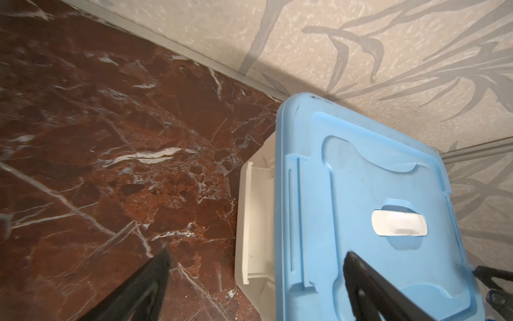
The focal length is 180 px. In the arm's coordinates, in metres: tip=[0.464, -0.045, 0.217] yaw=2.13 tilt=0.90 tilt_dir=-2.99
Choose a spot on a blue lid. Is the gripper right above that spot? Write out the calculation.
Blue lid: at (351, 167)
Going straight down, the gripper lands at: (191, 241)
Error right in the image ~ 0.127 m
Error up in the image ~ 0.073 m
Image right, in the arm's axes = (cos(yaw), sin(yaw)) = (cos(2.13), sin(2.13)) = (-0.531, 0.848)
Image up, in the arm's axes = (-sin(yaw), cos(yaw)) = (-0.848, -0.531)
Move = error right * image right + error up * image up = 0.127 * (-0.531, 0.848) + 0.073 * (-0.848, -0.531) = (-0.129, 0.069) m
Goal = tip + move = (0.464, -0.045) + (-0.129, 0.069) = (0.335, 0.024) m
Distance to move = sqrt((-0.129)**2 + 0.069**2) = 0.146 m
Lined up (within 0.02 m)? 0.146 >= 0.02, so no
